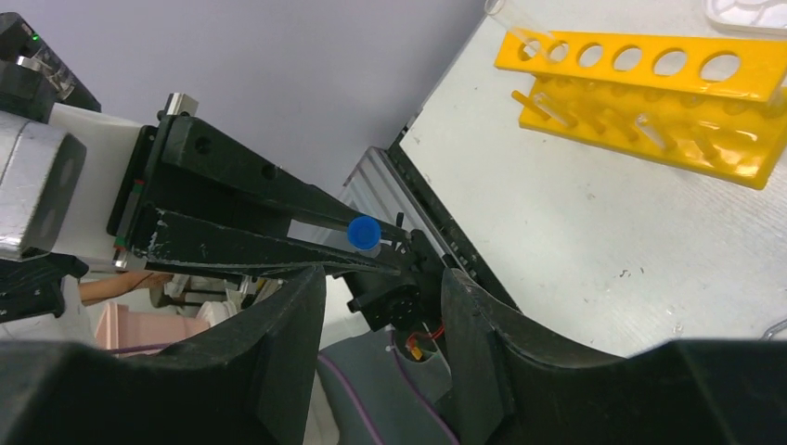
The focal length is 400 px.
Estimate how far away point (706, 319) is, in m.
0.326
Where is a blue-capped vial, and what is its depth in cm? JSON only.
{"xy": [365, 232], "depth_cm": 15.4}
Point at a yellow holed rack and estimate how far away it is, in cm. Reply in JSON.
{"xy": [695, 124], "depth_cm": 34.1}
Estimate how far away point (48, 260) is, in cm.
21.8
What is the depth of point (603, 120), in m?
0.400
